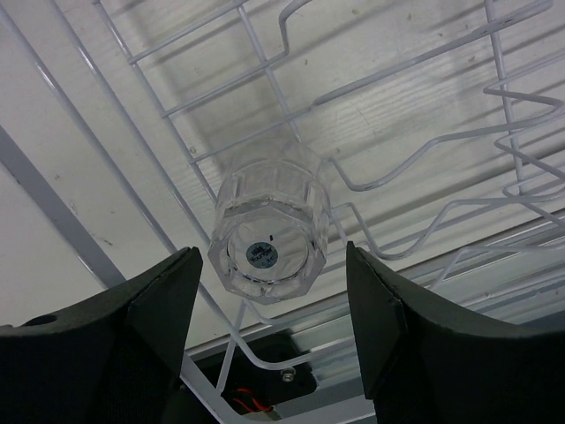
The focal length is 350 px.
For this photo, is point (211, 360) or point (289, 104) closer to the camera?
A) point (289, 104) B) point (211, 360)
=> A)
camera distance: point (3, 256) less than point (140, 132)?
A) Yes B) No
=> B)
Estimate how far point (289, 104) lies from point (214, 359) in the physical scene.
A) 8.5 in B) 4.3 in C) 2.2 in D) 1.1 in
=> A)
